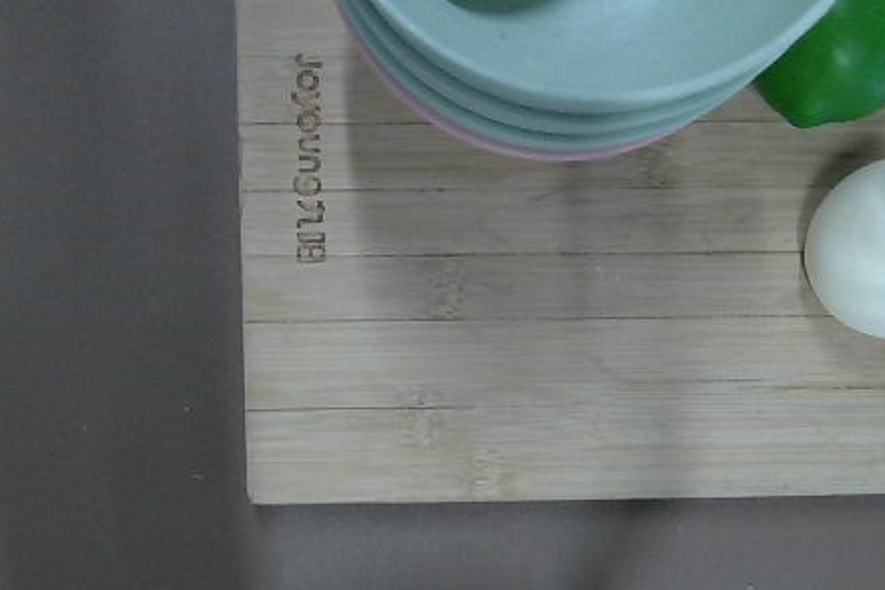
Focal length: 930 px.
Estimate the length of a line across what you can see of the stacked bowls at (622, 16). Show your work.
True size ≈ 11.2 cm
Edges: (344, 16), (819, 16)
Apparent size = 819 − 344 = 475 px
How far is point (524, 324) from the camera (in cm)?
32.0
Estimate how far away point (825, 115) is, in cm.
28.6
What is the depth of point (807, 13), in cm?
20.5
